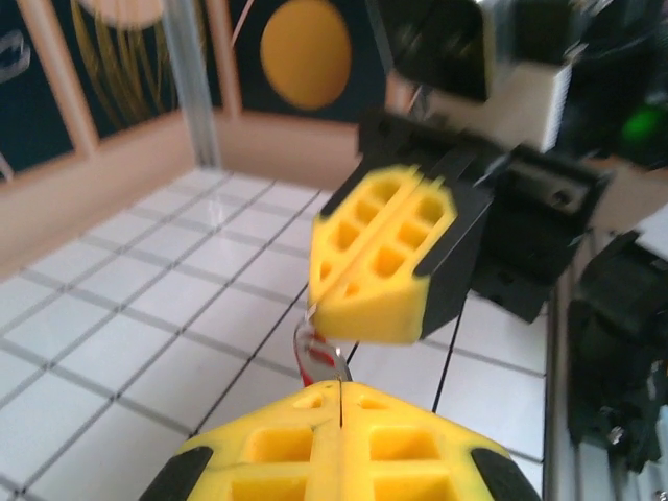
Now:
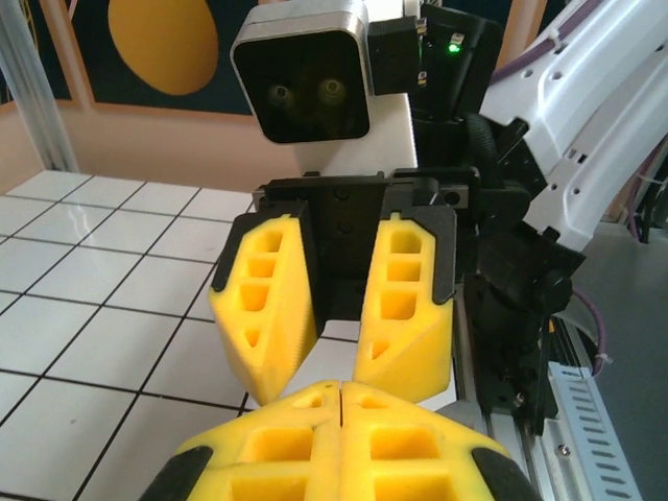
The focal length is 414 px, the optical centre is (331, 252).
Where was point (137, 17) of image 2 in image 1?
[284, 39]
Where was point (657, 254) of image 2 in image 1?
out of view
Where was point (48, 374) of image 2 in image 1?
[181, 333]
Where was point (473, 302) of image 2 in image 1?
[577, 332]
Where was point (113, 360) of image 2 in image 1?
[230, 331]
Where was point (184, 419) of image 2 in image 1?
[281, 390]
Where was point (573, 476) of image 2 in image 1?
out of view
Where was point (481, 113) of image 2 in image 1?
hidden
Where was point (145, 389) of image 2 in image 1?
[253, 360]
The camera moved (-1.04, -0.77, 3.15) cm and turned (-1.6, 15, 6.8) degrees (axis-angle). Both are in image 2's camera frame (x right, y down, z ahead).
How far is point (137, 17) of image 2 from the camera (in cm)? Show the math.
Match in image 1: (284, 39)
Lens distortion: small
With the camera's turn undone = (284, 39) rotated by (1.6, -15, -6.8) degrees = (138, 21)
Parallax in y = 21 - 17 = 4 px, too small to triangulate
Depth by eye ≈ 63.0 cm
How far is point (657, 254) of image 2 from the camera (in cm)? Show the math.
Match in image 1: out of view, so can't triangulate
Depth by eye ≈ 60.6 cm
